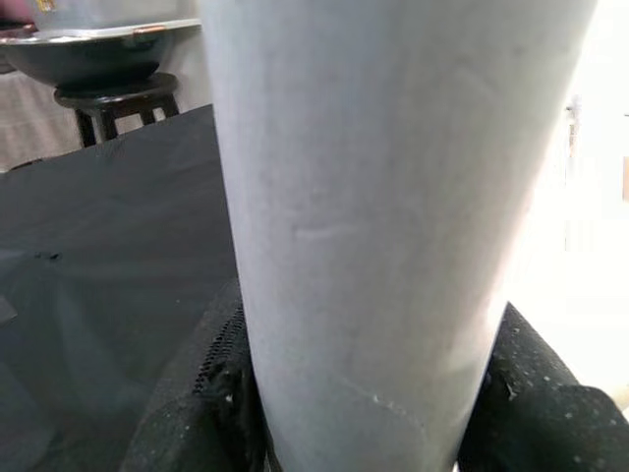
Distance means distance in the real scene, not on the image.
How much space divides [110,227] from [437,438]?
0.29 meters

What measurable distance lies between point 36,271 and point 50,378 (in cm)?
9.1

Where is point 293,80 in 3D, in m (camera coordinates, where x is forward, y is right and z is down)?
(0.042, -0.002, -0.016)

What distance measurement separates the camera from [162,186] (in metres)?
0.34

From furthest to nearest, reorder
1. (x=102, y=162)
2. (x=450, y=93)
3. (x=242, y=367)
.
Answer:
(x=102, y=162)
(x=242, y=367)
(x=450, y=93)

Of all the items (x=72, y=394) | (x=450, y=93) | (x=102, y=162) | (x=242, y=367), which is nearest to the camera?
(x=450, y=93)

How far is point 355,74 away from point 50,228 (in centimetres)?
32.6

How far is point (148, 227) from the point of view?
0.29 metres

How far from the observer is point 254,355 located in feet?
0.20

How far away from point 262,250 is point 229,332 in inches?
0.81

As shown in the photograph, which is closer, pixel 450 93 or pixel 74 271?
pixel 450 93

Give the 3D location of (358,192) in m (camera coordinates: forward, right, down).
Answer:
(0.046, 0.005, -0.005)

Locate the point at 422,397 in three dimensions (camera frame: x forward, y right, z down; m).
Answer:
(0.054, 0.014, 0.022)

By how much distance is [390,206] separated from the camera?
47 mm

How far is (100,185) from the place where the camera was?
344 millimetres

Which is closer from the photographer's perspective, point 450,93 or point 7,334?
point 450,93

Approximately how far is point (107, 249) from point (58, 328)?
0.225 ft

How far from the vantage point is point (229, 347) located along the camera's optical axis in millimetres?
64

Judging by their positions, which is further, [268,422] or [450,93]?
[268,422]

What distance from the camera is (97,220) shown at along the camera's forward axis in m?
0.30

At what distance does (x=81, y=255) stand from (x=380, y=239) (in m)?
0.28

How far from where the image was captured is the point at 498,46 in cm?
3.9

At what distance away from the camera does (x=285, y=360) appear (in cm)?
5.4
